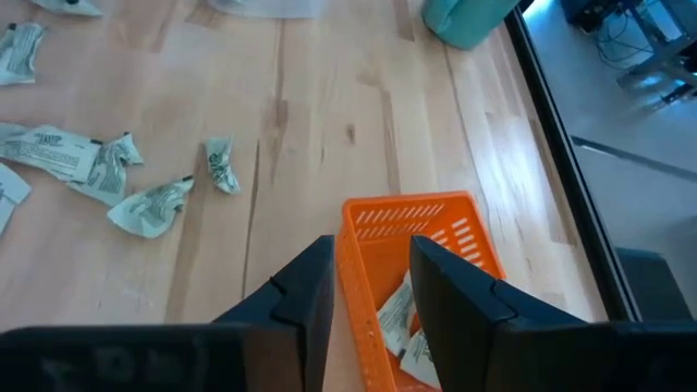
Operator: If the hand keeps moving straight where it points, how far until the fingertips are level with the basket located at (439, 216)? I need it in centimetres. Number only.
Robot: 16.7
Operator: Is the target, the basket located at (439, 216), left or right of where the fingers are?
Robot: right
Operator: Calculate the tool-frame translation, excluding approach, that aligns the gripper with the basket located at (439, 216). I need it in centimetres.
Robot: right: 6.4, then down: 6.2
